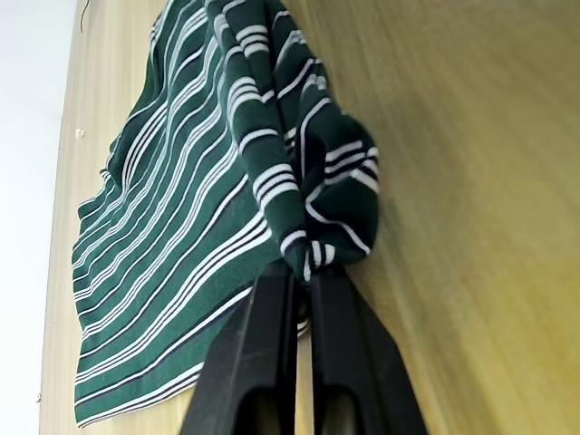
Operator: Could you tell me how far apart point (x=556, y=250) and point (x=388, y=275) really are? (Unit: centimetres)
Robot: about 4.0 centimetres
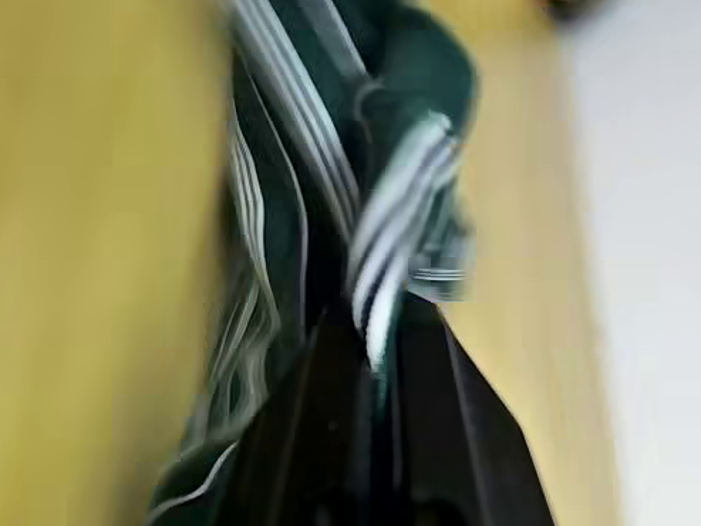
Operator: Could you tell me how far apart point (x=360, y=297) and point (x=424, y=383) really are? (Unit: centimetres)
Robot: about 1.8 centimetres
